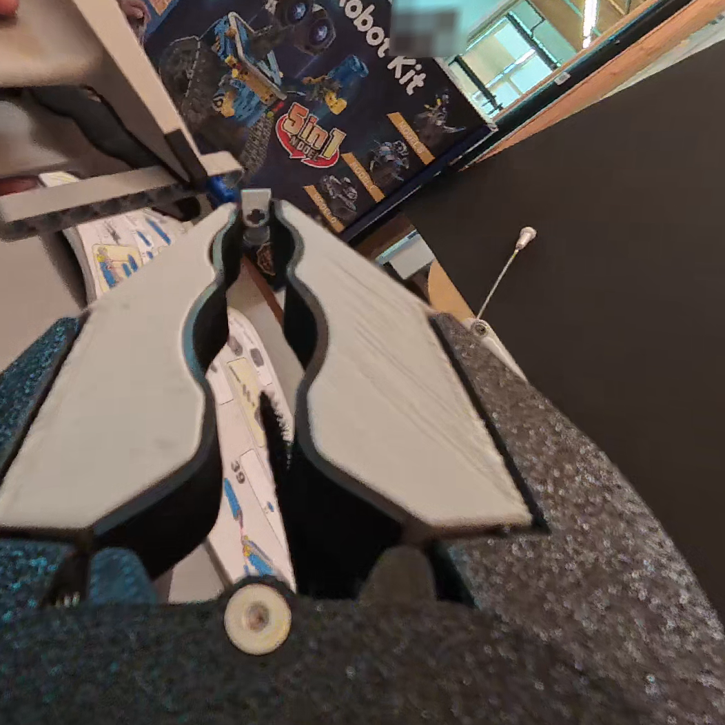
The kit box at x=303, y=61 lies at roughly 41.1 cm from the camera.
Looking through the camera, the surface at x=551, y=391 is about 39.5 cm away.
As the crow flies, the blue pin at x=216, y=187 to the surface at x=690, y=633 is 13.0 cm.
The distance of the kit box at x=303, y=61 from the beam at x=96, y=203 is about 35.2 cm.
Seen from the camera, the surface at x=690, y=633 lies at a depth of 6.6 cm.
